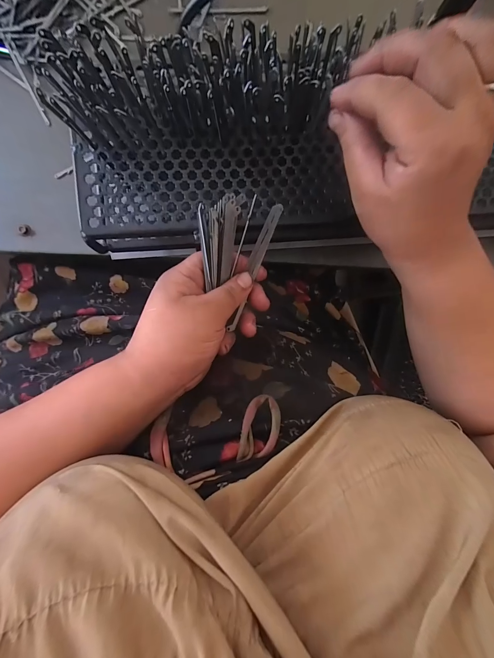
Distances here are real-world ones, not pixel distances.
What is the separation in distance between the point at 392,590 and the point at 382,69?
0.275m

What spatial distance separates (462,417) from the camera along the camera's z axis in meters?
0.257

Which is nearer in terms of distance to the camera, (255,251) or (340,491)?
(340,491)

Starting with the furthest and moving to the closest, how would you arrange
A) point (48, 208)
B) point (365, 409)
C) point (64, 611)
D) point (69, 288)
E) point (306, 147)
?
point (69, 288)
point (48, 208)
point (306, 147)
point (365, 409)
point (64, 611)

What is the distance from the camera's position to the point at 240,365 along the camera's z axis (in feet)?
0.820

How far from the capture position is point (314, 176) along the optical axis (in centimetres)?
23.9

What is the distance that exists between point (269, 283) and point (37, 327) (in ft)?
0.944

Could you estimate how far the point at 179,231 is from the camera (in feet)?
0.772

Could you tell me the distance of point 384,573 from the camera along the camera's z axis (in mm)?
132

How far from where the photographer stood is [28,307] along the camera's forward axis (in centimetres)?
36.3

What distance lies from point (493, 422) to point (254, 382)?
210 millimetres

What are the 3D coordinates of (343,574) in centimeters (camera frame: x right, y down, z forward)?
(4.7, 12.1, 13.7)

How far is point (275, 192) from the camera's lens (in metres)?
0.237

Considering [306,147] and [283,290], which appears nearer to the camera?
[306,147]

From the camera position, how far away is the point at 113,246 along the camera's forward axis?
265 mm

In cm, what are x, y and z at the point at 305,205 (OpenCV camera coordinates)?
(5.0, -10.6, 23.9)

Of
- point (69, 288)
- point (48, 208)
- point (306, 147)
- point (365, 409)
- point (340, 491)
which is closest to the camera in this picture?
point (340, 491)

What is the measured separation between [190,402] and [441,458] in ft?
0.594

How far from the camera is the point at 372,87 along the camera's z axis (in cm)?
15.4

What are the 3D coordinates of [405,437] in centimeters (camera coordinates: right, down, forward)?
(10.4, 7.2, 18.3)

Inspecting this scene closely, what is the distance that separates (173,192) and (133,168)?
0.123 feet

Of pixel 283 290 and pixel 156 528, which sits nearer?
pixel 156 528

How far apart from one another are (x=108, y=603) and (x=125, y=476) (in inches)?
2.06
